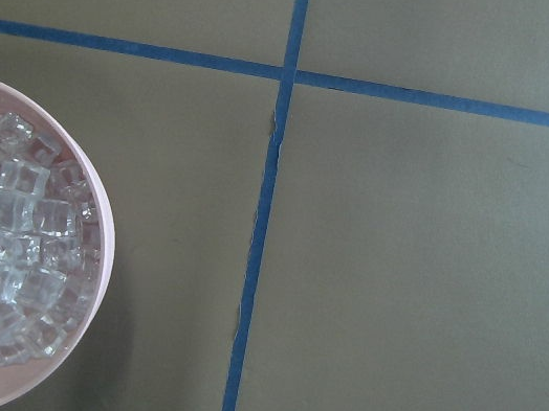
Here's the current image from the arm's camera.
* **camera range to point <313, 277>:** 368 millimeters.
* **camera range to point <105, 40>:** 371 millimeters.
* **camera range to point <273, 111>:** 370 millimeters.
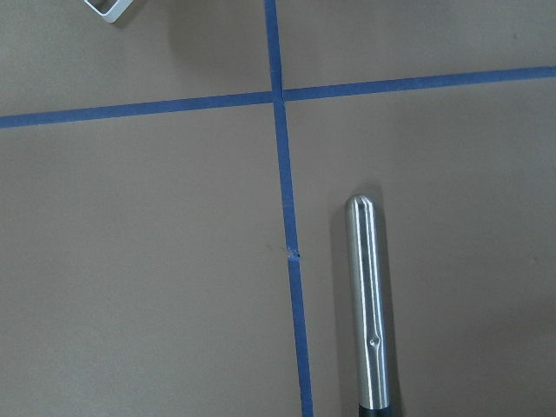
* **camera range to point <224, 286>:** 350 millimeters.
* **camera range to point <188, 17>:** 343 millimeters.
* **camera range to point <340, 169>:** 347 millimeters.
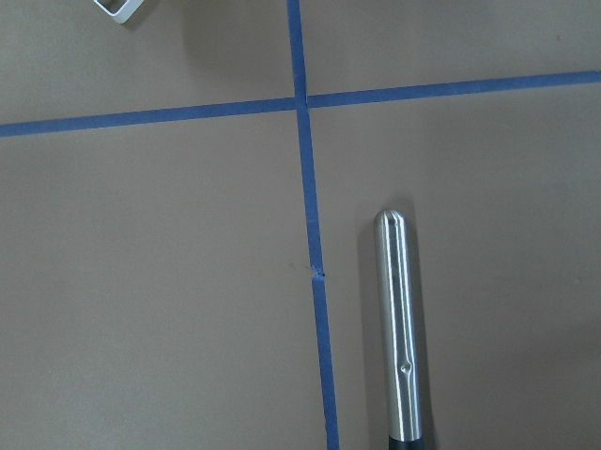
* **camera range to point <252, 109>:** 345 millimeters.
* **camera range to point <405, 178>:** 347 millimeters.
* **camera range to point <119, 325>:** 350 millimeters.
